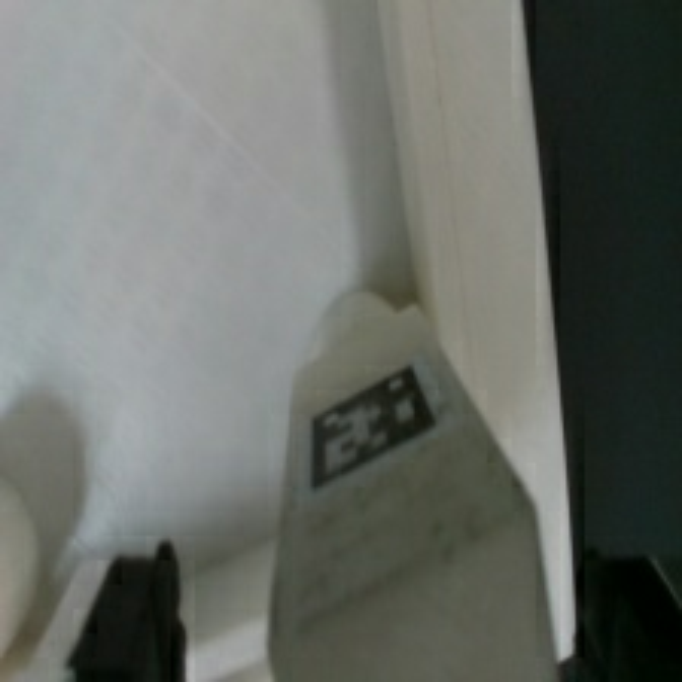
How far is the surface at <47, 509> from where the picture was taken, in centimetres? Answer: The depth is 14.1 centimetres.
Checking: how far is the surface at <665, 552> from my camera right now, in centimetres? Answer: Estimated at 15.7 centimetres.
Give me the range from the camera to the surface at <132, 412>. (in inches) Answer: Depth: 5.5 inches.
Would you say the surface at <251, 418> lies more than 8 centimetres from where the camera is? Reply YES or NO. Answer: YES.
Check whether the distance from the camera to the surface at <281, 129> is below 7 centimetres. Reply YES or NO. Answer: NO.
